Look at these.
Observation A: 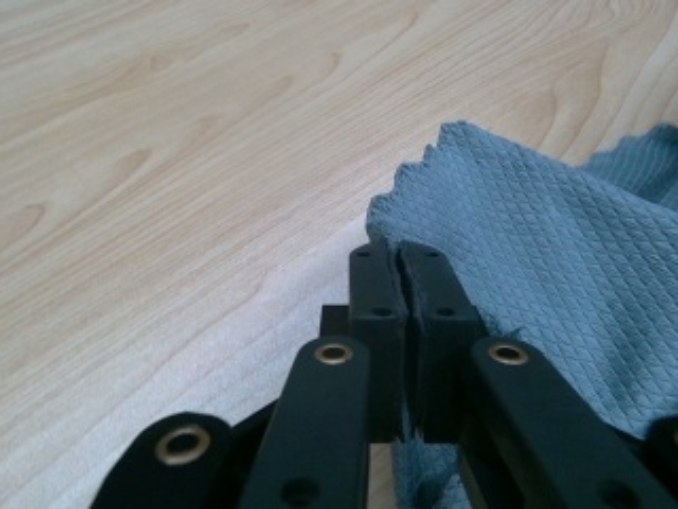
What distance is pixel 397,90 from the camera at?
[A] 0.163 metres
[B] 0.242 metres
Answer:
[B] 0.242 metres
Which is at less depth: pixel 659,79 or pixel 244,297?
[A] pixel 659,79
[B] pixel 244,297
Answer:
[B] pixel 244,297
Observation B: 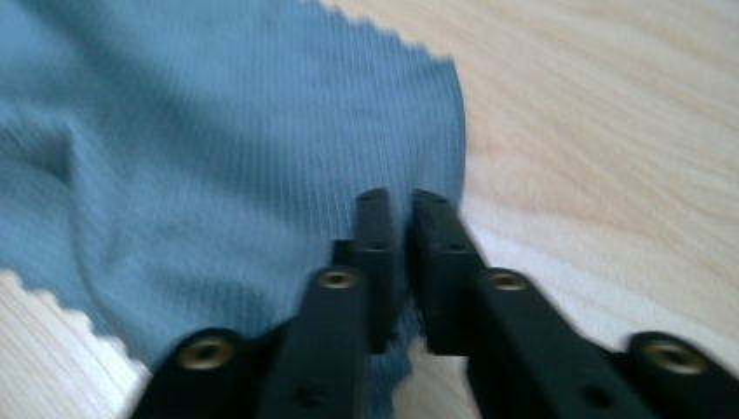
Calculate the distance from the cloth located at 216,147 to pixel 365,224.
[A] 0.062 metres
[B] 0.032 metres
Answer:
[A] 0.062 metres
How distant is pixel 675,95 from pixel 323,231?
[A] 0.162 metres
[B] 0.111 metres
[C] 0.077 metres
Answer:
[A] 0.162 metres
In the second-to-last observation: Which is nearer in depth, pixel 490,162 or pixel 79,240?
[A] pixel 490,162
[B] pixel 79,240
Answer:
[A] pixel 490,162
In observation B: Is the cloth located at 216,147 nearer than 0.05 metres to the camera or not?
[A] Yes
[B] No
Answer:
[B] No
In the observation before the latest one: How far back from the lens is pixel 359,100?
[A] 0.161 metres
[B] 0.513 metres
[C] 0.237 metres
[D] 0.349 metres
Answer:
[C] 0.237 metres
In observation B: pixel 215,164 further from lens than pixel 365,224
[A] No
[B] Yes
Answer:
[B] Yes
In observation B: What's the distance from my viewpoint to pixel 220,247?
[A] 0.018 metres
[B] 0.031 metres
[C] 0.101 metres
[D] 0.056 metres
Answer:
[C] 0.101 metres
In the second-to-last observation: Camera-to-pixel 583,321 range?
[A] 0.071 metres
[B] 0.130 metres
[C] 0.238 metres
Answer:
[B] 0.130 metres
